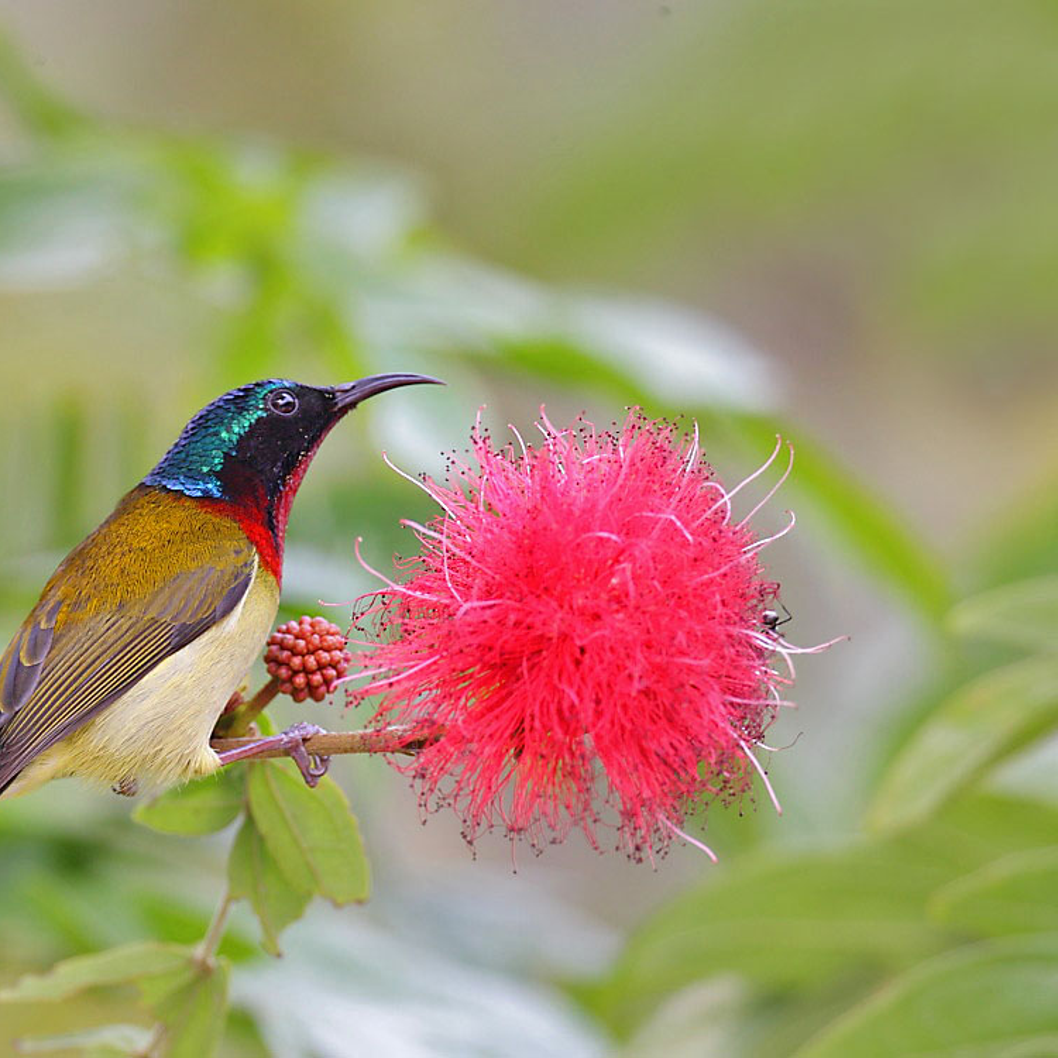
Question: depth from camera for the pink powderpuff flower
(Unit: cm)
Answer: 26.9

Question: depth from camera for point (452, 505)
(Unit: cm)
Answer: 28.5

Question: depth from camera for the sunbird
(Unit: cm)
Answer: 29.9

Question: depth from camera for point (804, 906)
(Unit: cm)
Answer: 39.3

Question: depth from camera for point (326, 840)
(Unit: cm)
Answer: 27.6

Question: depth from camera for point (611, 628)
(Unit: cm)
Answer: 27.0

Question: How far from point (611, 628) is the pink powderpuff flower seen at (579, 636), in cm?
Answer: 0.4

